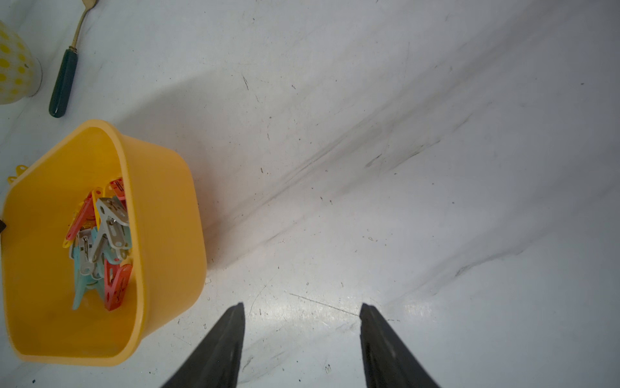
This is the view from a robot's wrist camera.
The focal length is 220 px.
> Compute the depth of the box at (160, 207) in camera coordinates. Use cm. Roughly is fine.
About 16 cm.
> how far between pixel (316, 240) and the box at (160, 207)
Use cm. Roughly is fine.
About 13 cm.
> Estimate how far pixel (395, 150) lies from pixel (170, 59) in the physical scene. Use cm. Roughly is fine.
About 26 cm.
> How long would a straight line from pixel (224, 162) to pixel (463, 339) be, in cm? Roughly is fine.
About 26 cm.
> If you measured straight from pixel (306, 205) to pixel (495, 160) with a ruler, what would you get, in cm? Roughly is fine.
About 15 cm.
